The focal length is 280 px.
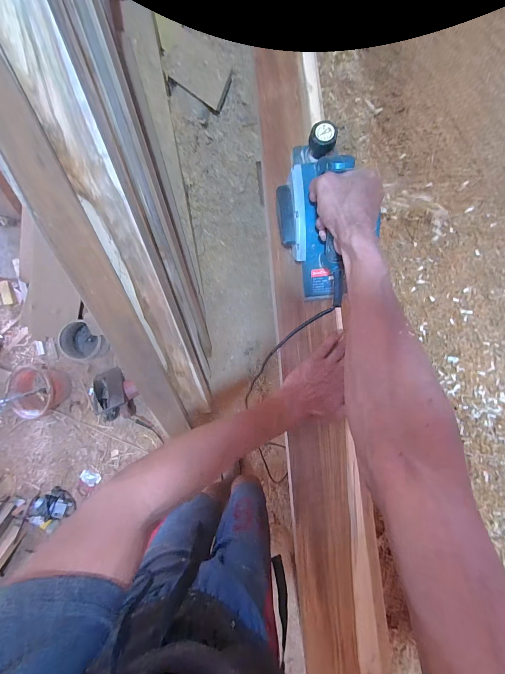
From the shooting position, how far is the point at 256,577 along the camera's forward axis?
0.574 m

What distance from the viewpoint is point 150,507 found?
0.882 feet

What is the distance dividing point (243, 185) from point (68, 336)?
1007 millimetres

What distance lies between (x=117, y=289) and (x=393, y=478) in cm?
84.7

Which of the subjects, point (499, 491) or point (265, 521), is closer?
point (499, 491)

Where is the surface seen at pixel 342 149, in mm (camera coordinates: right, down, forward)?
(200, -415, 614)

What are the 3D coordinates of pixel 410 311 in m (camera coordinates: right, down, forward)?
(0.322, -0.053, 0.563)

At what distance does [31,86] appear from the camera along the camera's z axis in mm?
536

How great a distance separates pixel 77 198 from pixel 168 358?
57.8cm

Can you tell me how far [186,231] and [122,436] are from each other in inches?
40.80

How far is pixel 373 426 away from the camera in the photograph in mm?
257

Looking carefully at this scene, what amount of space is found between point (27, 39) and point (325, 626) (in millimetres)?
1127

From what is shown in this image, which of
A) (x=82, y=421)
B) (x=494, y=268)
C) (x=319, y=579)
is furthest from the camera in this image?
(x=82, y=421)

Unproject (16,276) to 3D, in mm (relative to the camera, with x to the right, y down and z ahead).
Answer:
(-1130, -291, 1327)

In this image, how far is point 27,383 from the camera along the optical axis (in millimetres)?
1290

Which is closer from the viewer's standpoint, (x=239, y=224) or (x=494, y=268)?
(x=494, y=268)

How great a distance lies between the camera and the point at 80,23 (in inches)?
21.68

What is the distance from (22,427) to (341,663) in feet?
5.328

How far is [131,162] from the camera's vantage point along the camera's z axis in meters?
0.724

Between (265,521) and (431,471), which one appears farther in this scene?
(265,521)

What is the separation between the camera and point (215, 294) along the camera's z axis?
1.322 metres

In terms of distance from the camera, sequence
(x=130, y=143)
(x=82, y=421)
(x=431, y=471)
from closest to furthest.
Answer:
1. (x=431, y=471)
2. (x=130, y=143)
3. (x=82, y=421)

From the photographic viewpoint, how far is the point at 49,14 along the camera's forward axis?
47.3 centimetres
